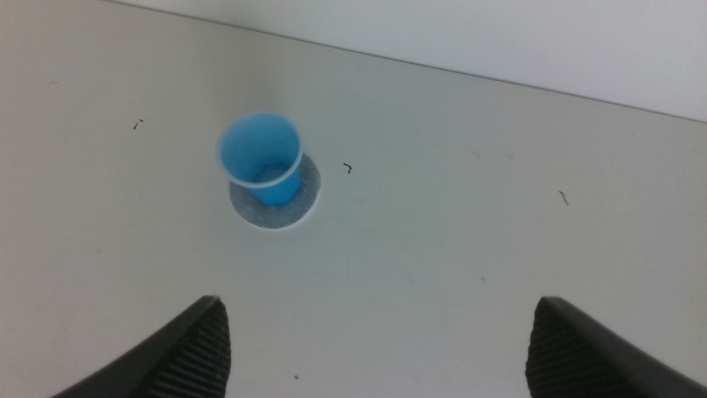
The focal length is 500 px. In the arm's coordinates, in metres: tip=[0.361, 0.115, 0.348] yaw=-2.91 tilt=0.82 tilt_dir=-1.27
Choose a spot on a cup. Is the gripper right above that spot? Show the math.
Cup: at (262, 156)
Spot straight below the gripper: below the picture
Gap right in the picture ≈ -0.115 m
Gap up in the picture ≈ 0.223 m
Picture right, in the arm's axes = (cos(yaw), sin(yaw)) = (cos(-2.91), sin(-2.91)) = (-0.973, -0.230)
Picture up, in the arm's axes = (-sin(yaw), cos(yaw)) = (0.230, -0.973)
Move = gap right · picture right + gap up · picture up = -0.115 · (-0.973, -0.230) + 0.223 · (0.230, -0.973) = (0.163, -0.191) m
Goal = tip + move = (0.361, 0.115) + (0.163, -0.191) = (0.524, -0.076) m
Distance to move = √(0.163² + (-0.191)²) = 0.251 m
Lined up (within 0.02 m)? 0.251 ≥ 0.02, so no
